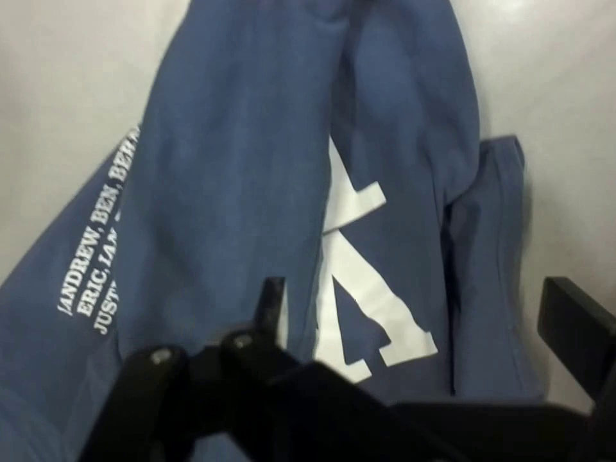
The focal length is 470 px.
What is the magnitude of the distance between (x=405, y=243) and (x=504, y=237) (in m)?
0.061

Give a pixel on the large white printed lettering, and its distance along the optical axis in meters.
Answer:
[362, 282], 0.318 meters

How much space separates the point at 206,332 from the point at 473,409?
25.8cm

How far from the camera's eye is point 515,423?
0.291 feet

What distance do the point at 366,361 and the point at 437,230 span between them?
0.355 feet

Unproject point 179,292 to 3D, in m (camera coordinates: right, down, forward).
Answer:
(-0.087, 0.042, 0.322)

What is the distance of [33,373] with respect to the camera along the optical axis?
1.192ft

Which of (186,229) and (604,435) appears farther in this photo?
(186,229)

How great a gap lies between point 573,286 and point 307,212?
18.2cm

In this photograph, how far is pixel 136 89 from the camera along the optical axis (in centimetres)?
32.9

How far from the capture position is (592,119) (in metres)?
0.288

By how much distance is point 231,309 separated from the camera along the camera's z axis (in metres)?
0.322

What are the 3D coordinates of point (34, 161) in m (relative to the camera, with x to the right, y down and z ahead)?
(-0.199, -0.051, 0.348)

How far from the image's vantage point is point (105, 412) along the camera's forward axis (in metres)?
0.092

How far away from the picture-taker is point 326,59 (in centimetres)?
28.6

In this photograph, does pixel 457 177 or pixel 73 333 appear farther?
pixel 73 333

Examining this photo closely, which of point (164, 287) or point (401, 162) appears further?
point (164, 287)

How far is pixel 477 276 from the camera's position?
296 mm
